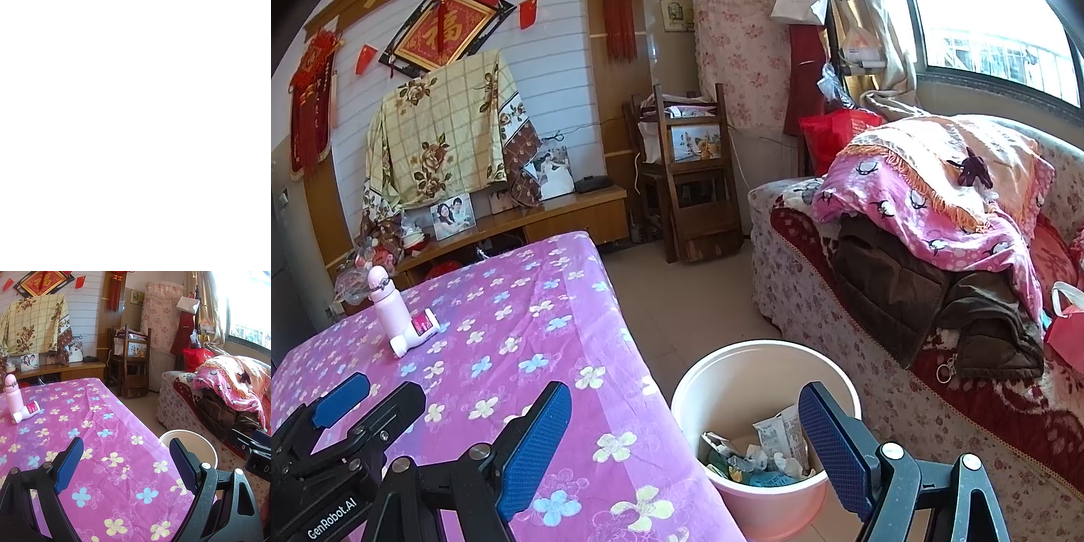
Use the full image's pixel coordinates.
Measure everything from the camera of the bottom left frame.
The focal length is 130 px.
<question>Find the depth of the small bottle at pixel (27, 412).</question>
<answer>About 33.0 centimetres</answer>
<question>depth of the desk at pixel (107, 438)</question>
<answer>About 34.6 centimetres</answer>
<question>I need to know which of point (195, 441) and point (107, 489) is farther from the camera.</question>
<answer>Point (195, 441)</answer>
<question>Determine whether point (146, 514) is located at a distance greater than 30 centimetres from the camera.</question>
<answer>Nope</answer>
